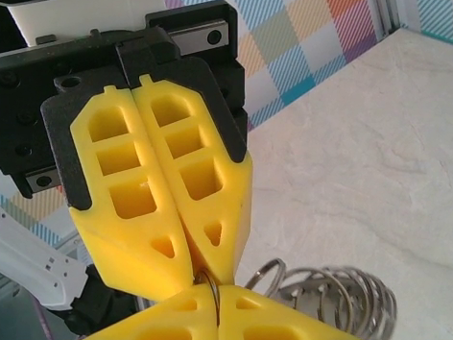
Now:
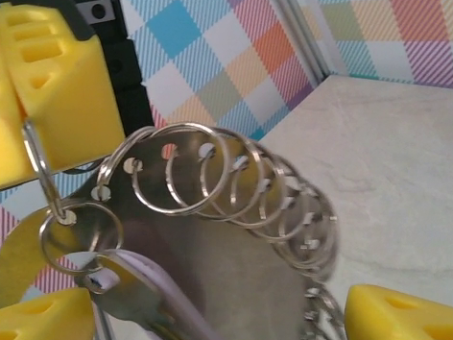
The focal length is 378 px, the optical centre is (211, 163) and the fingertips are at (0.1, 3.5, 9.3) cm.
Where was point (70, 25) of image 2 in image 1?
[219, 128]
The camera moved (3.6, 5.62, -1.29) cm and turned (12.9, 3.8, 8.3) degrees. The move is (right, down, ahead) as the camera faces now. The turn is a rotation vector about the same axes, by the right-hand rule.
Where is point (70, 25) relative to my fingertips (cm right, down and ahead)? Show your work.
Same point in image 1: (219, 128)
Lens distortion: small
With the camera's turn undone = (219, 128) rotated by (-12.9, -3.8, -8.3) degrees = (195, 214)
Parallax in y = 214 - 25 = 189 px
Pixels from centre = 214 - 163 = 51 px
Depth = (focal length × move down - pixels from centre × move ahead) / parallax = (378 × 5.62 - 51 × (-1.29)) / 189 = (2124.36 - (-65.79)) / 189 = 2190.15 / 189 = 11.6 cm
Right of the camera = (x - centre x) × depth / focal length = (70 - 211) × 11.6 / 378 = -4.3 cm
Down from the camera = (y - centre y) × depth / focal length = (25 - 163) × 11.6 / 378 = -4.2 cm
From the fingertips = (right, down, depth) - fingertips = (-4.3, -4.2, 11.6) - (0.1, 3.5, 9.3) = (-4.4, -7.7, 2.3) cm
Would the fingertips close on that exact spot? no
